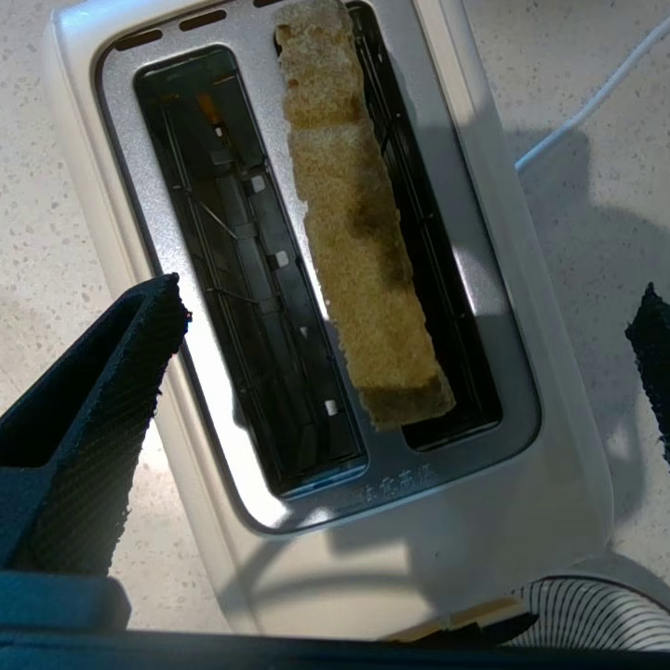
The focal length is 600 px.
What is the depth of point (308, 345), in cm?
17.3
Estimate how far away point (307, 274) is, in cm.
16.9
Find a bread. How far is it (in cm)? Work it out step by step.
Position in the image: (341, 178)
Edges: (305, 226), (395, 201)
Size in the image = sqrt((395 - 305)^2 + (226 - 201)^2) = 93 px
Physical size ≈ 2.4 cm
Distance = focal length * physical size / size in the image = 600 * 2.4 / 93 = 15.5 cm
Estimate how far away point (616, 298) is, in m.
0.34
